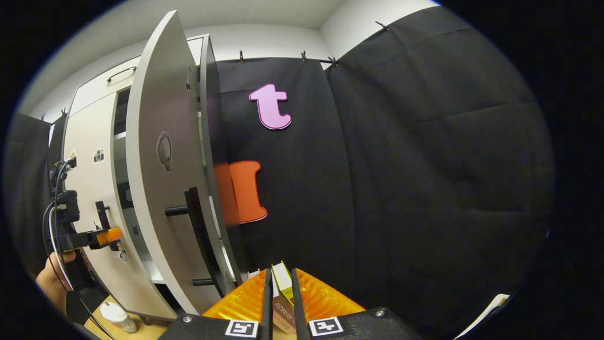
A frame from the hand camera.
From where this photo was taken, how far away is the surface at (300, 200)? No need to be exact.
82 cm
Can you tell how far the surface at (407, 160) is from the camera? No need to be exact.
64 cm
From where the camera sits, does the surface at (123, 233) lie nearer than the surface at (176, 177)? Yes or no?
No
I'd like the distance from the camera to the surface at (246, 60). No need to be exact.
82 cm
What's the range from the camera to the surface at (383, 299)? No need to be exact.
68 cm
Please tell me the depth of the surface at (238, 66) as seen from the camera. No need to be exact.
80 cm
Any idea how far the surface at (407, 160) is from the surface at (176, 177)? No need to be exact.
73 cm
